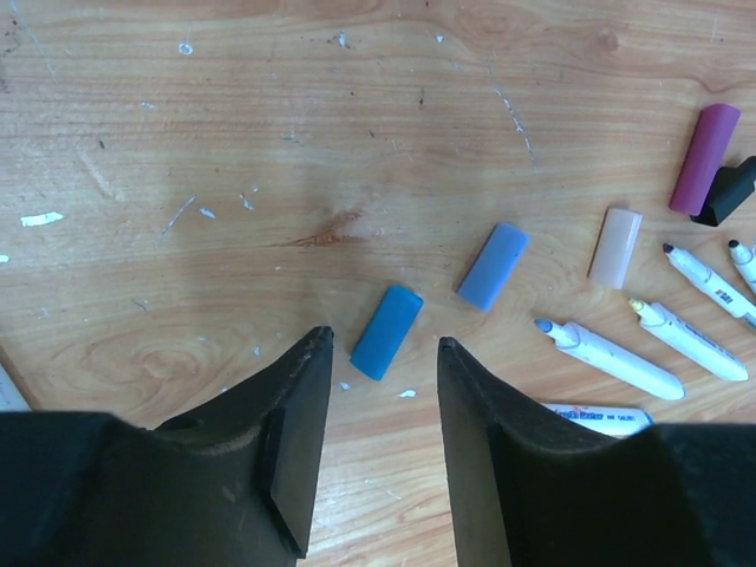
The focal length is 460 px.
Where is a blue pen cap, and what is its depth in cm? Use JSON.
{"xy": [386, 332], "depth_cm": 15.0}
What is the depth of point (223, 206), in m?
0.126
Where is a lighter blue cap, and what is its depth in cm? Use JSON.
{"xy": [493, 266], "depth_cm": 15.8}
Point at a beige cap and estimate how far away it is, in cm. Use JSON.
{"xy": [616, 248], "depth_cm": 17.7}
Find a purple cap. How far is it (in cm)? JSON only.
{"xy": [704, 158], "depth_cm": 17.8}
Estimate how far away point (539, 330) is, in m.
0.189
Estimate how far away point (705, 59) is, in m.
0.173
